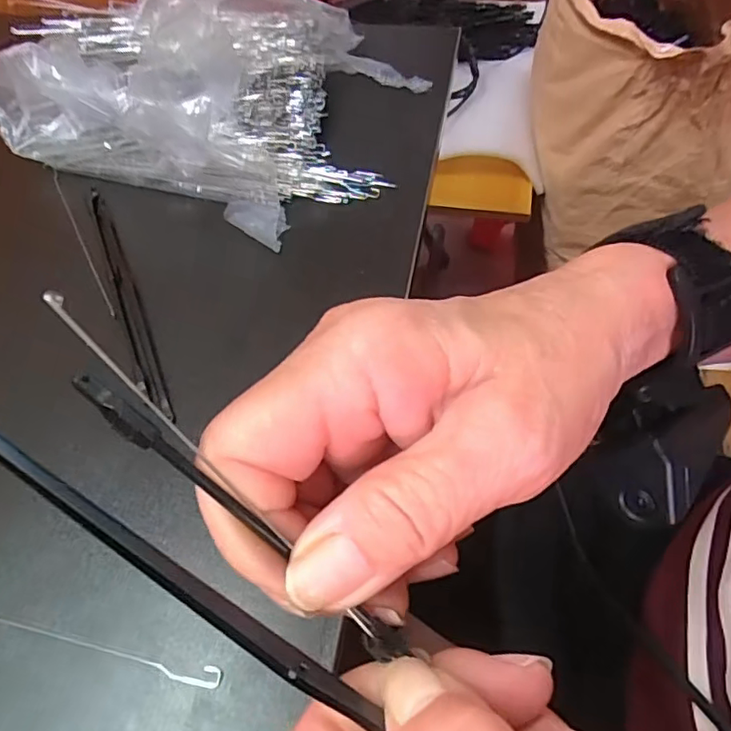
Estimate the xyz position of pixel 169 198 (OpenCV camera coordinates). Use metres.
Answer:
(-0.126, -0.107, 0.369)

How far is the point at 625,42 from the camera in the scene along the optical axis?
0.60 m

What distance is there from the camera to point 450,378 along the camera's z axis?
0.440ft

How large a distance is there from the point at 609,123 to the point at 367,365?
25.35 inches

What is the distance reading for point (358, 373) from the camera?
128mm

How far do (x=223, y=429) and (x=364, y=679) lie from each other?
0.07m

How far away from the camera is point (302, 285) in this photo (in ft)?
1.25

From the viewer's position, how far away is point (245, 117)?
1.225 feet

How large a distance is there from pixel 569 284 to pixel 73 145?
1.142 ft

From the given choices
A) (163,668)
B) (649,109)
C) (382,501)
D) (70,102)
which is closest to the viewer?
(382,501)

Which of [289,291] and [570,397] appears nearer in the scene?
[570,397]

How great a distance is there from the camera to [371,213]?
358mm

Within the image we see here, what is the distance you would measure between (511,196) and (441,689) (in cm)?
72.7

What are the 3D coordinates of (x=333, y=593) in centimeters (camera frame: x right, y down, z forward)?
(-0.7, 5.0, 12.6)

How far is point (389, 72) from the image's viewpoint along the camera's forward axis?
1.432 ft

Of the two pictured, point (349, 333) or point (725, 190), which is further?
point (725, 190)

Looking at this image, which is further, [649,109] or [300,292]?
[649,109]

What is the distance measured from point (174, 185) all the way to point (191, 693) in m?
0.29

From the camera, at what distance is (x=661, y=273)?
17.3cm

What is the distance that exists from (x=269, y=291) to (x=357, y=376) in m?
0.26

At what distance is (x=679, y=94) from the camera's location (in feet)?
1.88

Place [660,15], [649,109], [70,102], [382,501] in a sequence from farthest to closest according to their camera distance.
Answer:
[660,15] > [649,109] > [70,102] > [382,501]

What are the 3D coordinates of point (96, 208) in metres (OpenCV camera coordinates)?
(-0.166, -0.097, 0.357)
